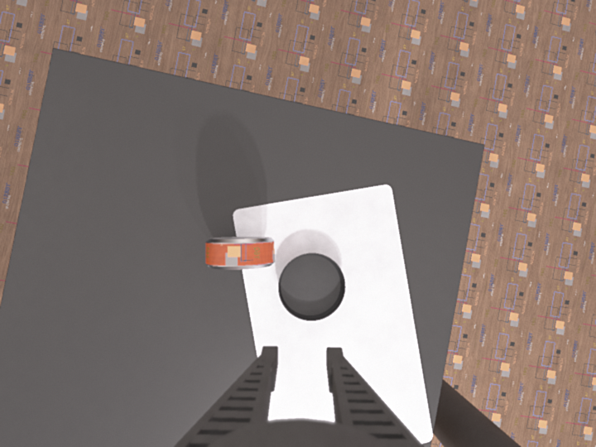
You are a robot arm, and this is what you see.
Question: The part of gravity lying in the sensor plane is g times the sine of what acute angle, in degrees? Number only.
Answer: 6

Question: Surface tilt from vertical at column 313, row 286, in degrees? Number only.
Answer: 90

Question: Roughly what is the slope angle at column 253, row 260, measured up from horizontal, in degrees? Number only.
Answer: 24

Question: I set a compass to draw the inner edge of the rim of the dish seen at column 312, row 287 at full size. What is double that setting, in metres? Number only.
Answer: 0.090

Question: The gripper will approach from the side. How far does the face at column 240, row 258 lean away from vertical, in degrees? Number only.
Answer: 87

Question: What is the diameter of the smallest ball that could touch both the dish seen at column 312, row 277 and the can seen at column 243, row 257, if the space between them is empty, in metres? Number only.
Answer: 0.021

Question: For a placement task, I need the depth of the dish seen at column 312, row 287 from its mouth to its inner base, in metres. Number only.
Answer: 0.014

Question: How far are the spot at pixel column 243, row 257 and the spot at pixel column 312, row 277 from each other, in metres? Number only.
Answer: 0.127

